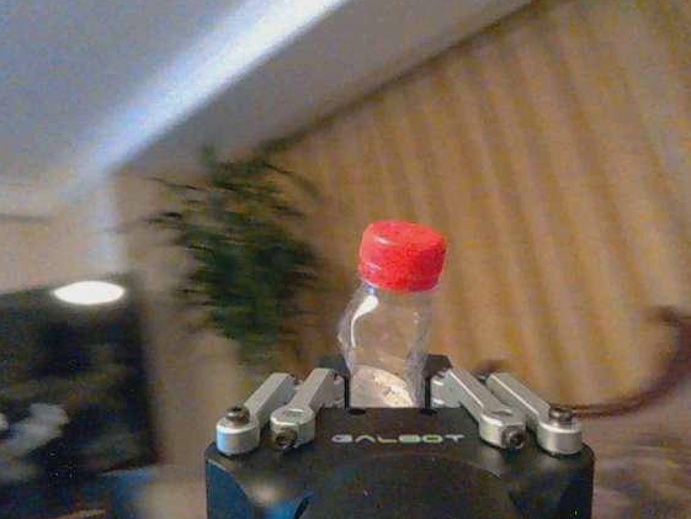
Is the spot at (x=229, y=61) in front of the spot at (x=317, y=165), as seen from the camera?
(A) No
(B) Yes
(B)
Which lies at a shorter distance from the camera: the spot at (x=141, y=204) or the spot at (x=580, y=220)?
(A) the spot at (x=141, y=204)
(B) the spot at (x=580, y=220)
(B)
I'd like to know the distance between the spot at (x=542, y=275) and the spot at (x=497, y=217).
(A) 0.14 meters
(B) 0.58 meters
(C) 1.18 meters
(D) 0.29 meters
(D)
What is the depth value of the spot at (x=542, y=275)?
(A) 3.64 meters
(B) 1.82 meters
(B)
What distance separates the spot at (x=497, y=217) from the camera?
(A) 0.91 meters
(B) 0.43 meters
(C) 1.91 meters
(C)
